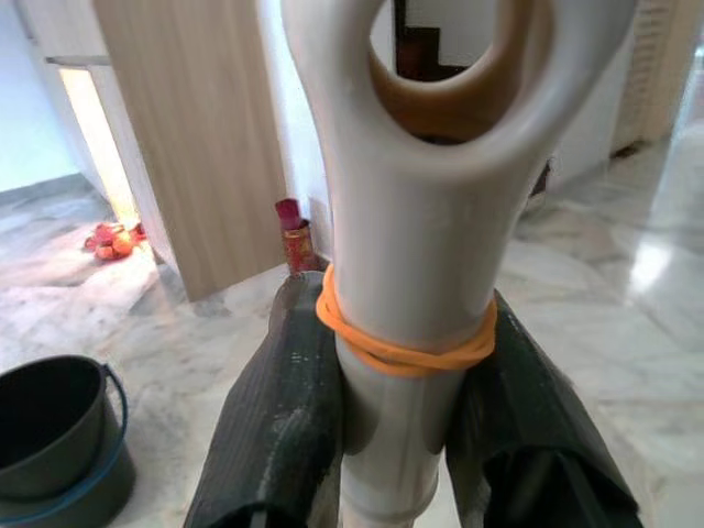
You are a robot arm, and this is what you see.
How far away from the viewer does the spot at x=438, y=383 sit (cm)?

The camera is 6.3 centimetres from the spot at x=438, y=383.

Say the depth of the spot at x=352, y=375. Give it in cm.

Roughly 6.4 centimetres.

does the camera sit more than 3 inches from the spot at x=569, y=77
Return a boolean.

False

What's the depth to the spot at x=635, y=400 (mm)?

1023 millimetres.

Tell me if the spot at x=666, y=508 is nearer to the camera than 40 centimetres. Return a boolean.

False

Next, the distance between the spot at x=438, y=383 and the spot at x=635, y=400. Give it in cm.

About 118.4 centimetres apart.

